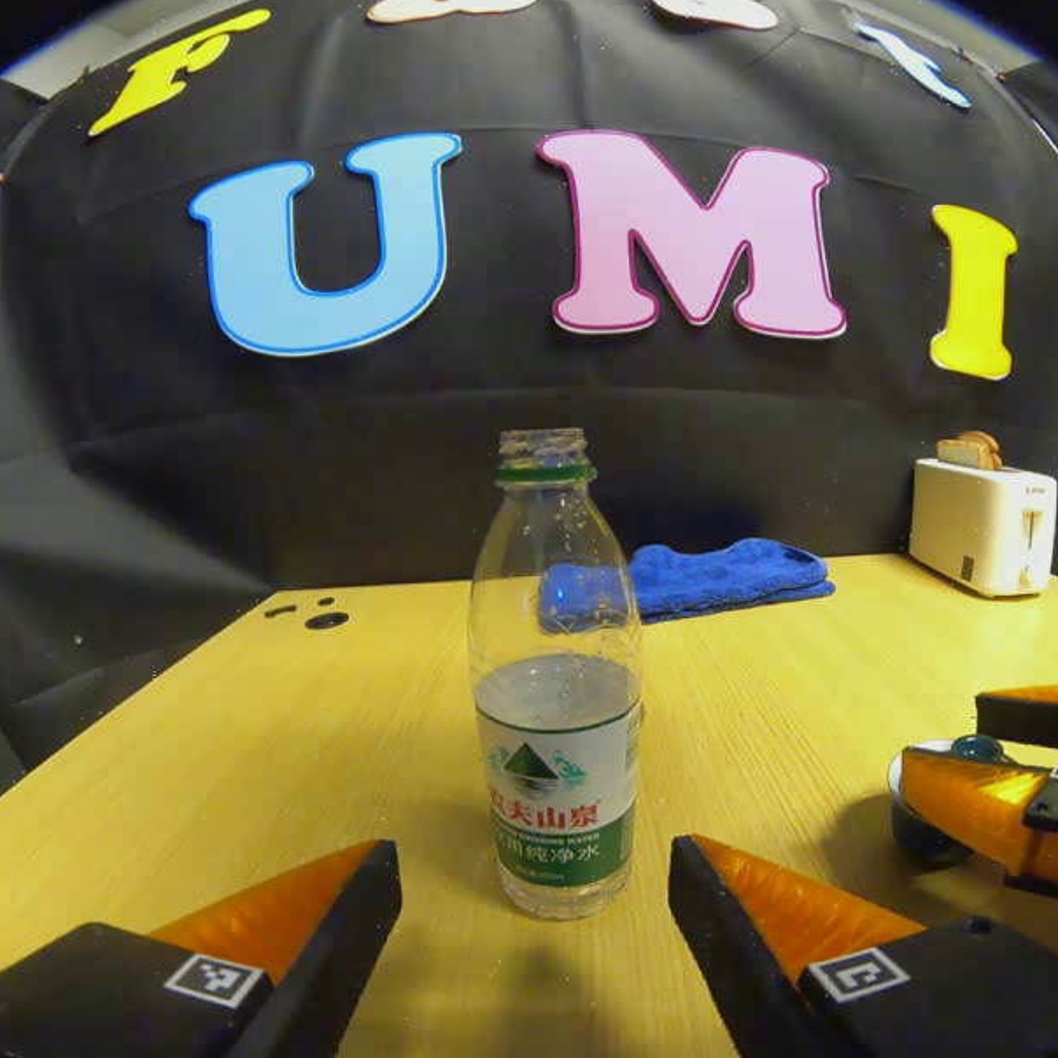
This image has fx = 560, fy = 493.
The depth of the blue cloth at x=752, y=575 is 56 cm.
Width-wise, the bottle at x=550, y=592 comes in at 5 cm.
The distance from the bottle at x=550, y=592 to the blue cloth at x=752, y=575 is 46 cm.
